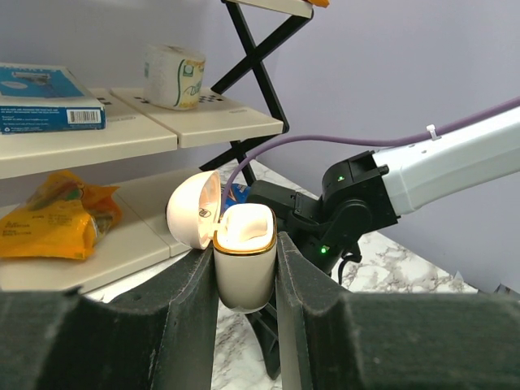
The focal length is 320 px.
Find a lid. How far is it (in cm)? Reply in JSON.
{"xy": [193, 203], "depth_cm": 10.3}
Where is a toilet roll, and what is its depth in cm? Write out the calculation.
Position in the image: (174, 68)
Endpoints: (168, 107), (177, 46)
Size in the image = √((177 - 168)² + (107 - 46)²) = 62 px
Actual size ≈ 10.7 cm
Distance = focal length · actual size / size in the image = 320 · 10.7 / 62 = 55.2 cm
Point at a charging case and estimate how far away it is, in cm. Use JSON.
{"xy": [242, 236], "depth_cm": 10.7}
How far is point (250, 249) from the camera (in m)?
0.10
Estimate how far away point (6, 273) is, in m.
0.44
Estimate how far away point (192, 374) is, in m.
0.08
